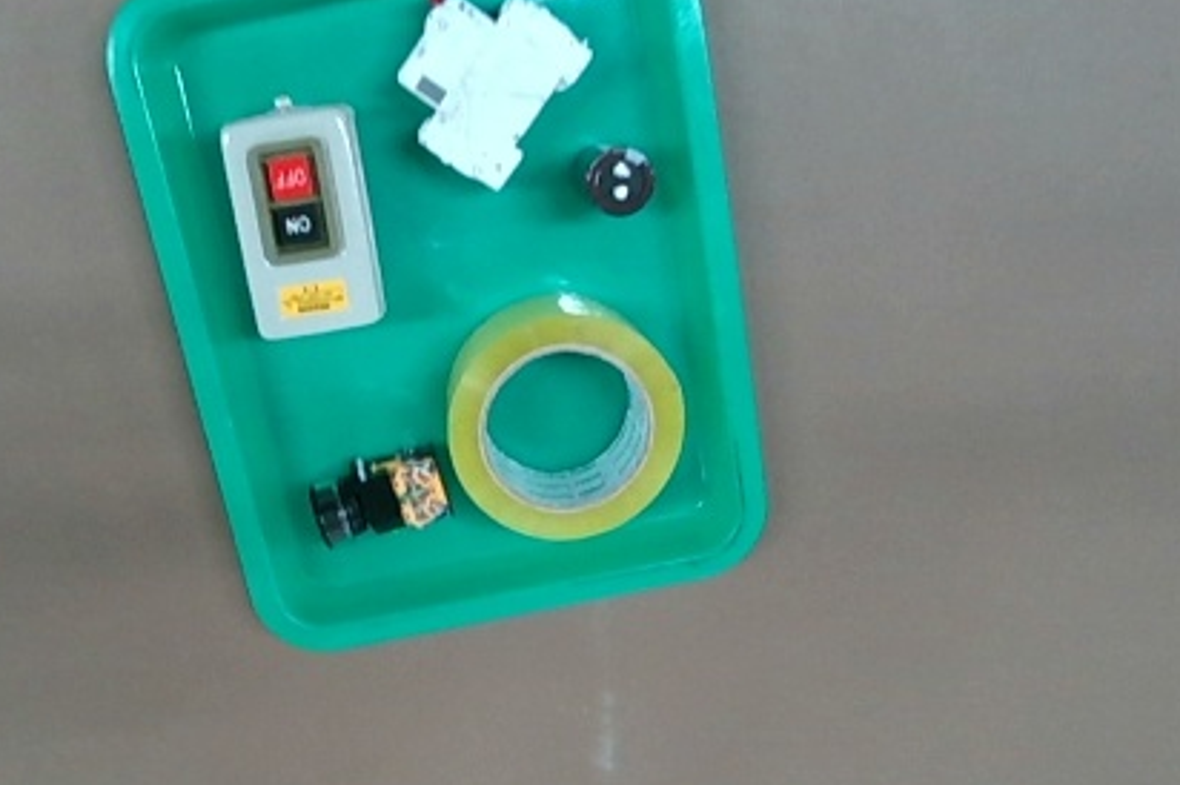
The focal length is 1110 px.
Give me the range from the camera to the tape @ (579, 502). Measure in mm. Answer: 538 millimeters
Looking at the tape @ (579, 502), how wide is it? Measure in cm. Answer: 11.0 centimeters
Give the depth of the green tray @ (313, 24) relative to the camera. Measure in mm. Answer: 512 millimeters
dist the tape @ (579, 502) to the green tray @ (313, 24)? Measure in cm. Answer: 25.8 centimeters
